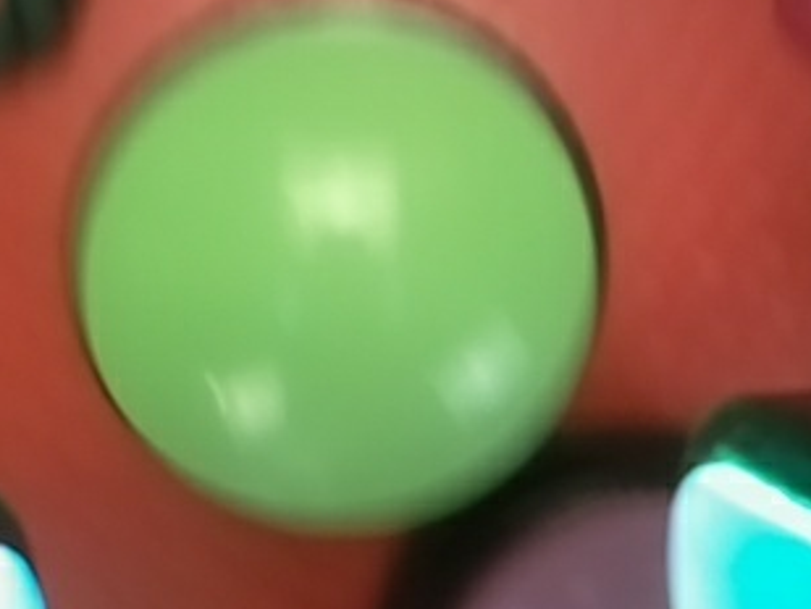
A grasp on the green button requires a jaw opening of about 0.073 m.
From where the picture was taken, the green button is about 0.117 m away.
